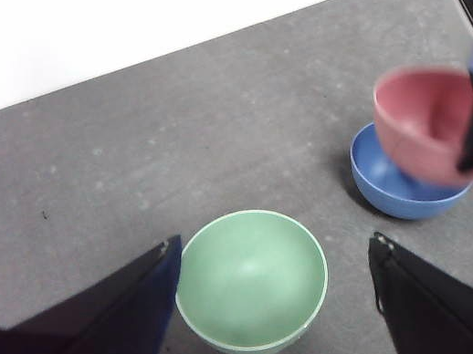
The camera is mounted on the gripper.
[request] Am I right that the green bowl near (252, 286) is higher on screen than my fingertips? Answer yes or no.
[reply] No.
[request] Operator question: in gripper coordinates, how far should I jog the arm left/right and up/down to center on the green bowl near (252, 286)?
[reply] Go 26 millimetres left and 216 millimetres down.
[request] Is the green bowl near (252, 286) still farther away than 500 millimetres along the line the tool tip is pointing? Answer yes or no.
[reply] no
